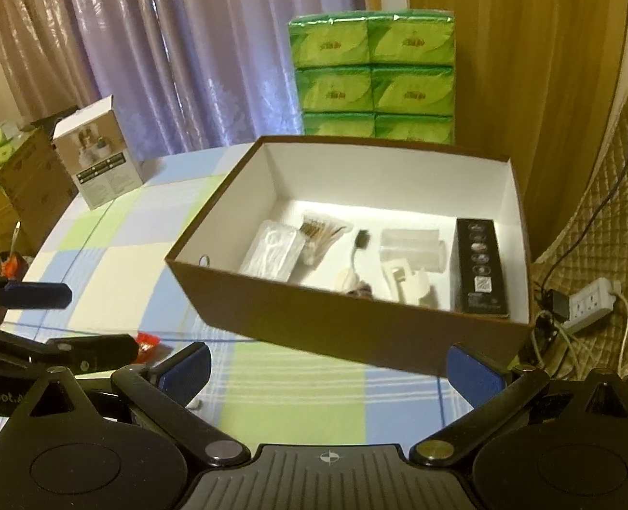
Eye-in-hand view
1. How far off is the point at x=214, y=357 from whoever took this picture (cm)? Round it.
40
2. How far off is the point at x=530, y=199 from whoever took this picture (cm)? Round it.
79
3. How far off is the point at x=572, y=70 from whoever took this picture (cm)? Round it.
54
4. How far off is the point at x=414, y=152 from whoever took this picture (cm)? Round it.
43
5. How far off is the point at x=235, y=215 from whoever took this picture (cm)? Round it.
46
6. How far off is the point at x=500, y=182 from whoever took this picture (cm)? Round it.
42
